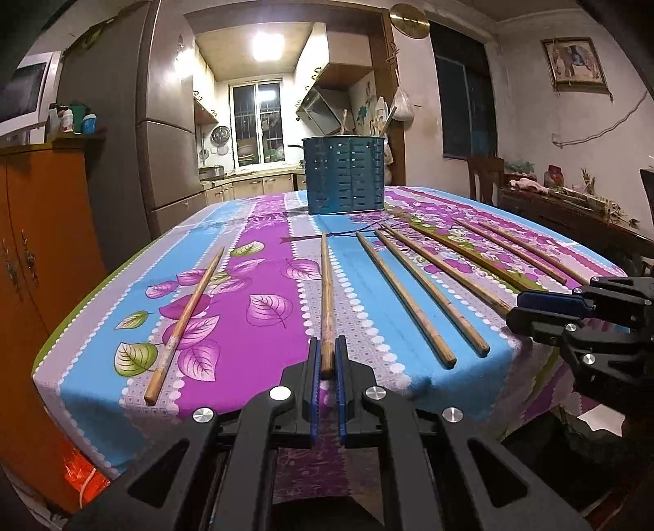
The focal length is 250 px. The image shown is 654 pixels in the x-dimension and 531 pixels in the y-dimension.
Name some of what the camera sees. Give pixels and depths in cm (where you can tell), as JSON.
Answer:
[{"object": "wooden chair", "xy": [486, 175], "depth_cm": 168.0}, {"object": "cluttered side table", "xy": [570, 206]}, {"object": "blue slotted utensil holder", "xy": [344, 175], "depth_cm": 41.1}, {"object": "flowered tablecloth", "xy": [261, 294], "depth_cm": 19.7}, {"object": "fridge", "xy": [126, 122]}]

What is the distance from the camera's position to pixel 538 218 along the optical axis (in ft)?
2.678

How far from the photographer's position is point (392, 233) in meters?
0.318

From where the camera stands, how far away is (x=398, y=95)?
129.7 centimetres

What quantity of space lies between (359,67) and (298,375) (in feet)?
7.177

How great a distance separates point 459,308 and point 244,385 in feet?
0.484

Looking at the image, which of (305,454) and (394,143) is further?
(394,143)

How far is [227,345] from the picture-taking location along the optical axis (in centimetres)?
14.2

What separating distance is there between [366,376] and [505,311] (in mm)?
126

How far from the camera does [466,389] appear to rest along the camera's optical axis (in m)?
0.110

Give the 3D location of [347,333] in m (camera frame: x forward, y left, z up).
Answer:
(0.148, -0.013, -0.033)

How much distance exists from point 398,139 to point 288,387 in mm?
1787

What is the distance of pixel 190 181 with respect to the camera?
1.063 meters

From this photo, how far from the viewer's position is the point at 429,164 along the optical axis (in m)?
1.584

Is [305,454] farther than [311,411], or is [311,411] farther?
[305,454]

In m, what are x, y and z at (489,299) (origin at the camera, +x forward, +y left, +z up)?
(0.165, -0.126, -0.016)

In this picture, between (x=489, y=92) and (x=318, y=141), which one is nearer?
(x=318, y=141)

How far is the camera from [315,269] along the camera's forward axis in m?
0.235
